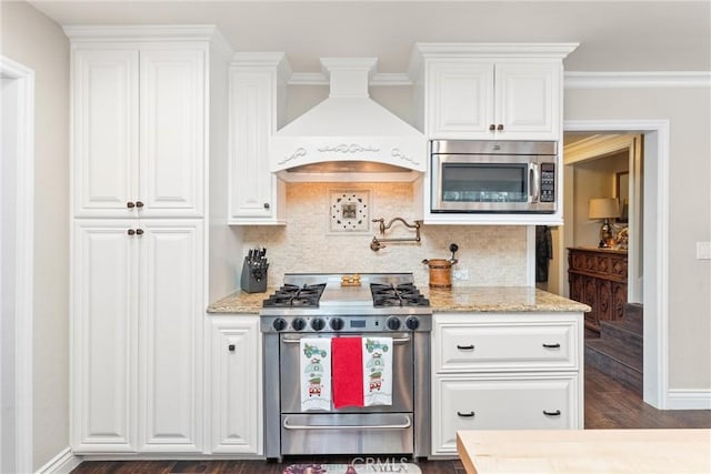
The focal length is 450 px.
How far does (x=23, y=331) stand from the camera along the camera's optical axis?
2.15 metres

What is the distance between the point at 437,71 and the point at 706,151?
2188mm

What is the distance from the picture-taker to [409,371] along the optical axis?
246cm

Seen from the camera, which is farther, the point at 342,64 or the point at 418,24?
the point at 342,64

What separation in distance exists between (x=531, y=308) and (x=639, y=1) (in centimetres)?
161

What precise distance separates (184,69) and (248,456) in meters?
2.20

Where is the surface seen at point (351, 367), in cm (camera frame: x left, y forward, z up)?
(2, 238, -70)

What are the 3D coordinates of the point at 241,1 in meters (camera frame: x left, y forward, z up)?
(0.55, 2.17, 1.14)

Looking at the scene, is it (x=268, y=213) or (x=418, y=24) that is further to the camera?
(x=268, y=213)

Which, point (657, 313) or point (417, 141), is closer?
point (417, 141)

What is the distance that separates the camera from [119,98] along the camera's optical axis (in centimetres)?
247

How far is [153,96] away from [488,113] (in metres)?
1.94

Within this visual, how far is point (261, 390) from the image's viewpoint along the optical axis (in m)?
2.46

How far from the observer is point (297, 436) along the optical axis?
97.3 inches

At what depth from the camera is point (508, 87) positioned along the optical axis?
2697 millimetres

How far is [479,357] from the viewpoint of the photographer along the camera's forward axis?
2.47 metres

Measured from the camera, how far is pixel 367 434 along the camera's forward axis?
2.47 metres

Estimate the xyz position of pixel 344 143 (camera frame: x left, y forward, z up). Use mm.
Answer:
(63, 2650, 554)

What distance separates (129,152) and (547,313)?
248 cm

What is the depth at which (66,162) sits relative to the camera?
2.43m

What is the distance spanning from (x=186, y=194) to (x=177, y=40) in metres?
0.85
